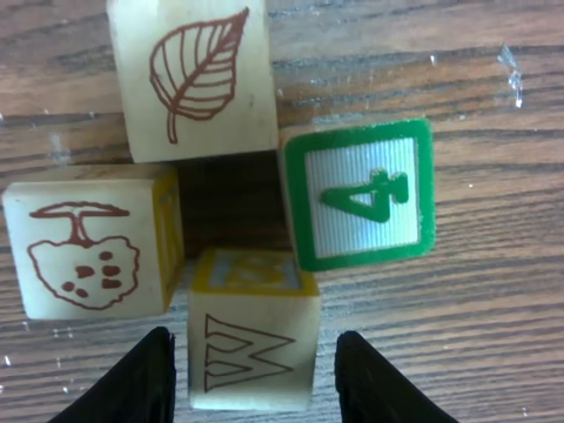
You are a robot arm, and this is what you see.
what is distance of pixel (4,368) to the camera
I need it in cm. From the lens, pixel (4,368) is about 11.5 cm away.
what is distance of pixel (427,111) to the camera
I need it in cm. From the lens, pixel (427,111) is about 10.7 cm away.
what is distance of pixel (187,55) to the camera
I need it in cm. From the lens, pixel (187,55) is about 7.0 cm away.
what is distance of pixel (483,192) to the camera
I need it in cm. From the lens, pixel (483,192) is about 11.4 cm away.
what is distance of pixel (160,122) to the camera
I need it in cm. From the lens, pixel (160,122) is about 7.2 cm away.
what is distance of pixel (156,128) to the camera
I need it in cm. From the lens, pixel (156,128) is about 7.2 cm away.
